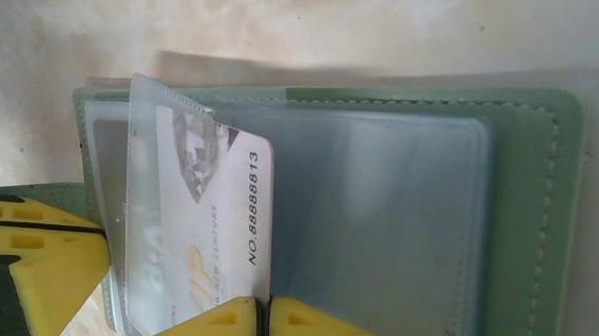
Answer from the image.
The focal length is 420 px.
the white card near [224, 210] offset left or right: 0.009 m left
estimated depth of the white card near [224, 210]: 0.098 m
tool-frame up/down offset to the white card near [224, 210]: 0.019 m up
